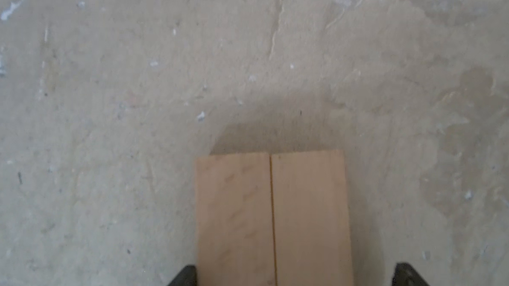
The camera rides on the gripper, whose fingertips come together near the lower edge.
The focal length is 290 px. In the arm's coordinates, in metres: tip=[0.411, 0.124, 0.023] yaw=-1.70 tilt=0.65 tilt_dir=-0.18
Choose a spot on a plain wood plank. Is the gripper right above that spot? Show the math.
Plain wood plank: at (312, 229)
Spot straight below the gripper: (292, 282)
Offset right in the picture: about 0.006 m
Offset up in the picture: about 0.017 m
Picture right, in the arm's axes = (cos(yaw), sin(yaw)) = (cos(-1.70), sin(-1.70)) = (-0.129, -0.992)
Picture up, in the arm's axes = (-sin(yaw), cos(yaw)) = (0.992, -0.129)
Move = offset right * picture right + offset up * picture up = 0.006 * (-0.129, -0.992) + 0.017 * (0.992, -0.129) = (0.016, -0.008) m
Goal = tip + move = (0.411, 0.124) + (0.016, -0.008) = (0.427, 0.116) m
Distance to move = sqrt(0.016^2 + (-0.008)^2) = 0.018 m
Lined up (within 0.02 m)? 0.018 < 0.02, so yes
